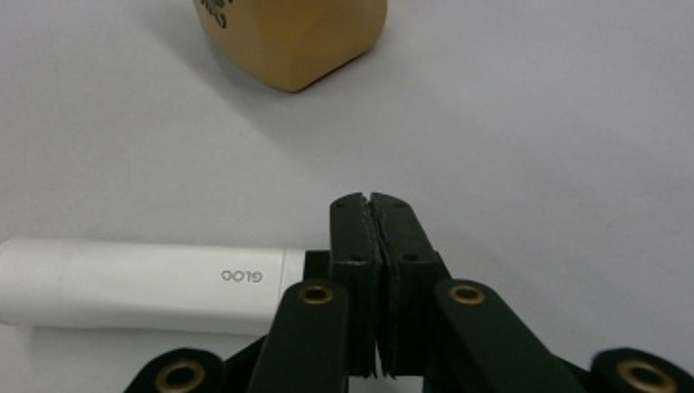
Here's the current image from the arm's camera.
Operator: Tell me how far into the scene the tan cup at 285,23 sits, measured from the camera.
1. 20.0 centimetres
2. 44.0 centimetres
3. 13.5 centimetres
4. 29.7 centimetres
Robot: 3
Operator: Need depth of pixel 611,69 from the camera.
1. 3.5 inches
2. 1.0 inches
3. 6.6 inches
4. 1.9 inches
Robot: 3
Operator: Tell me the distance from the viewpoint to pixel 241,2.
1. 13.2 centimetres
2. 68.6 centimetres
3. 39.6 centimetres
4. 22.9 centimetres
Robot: 1
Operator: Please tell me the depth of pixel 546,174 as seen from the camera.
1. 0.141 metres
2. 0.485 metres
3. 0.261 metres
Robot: 1
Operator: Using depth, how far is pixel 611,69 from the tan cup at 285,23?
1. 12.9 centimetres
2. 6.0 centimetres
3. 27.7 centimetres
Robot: 1
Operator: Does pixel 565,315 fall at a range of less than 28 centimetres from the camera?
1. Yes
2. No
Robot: 1
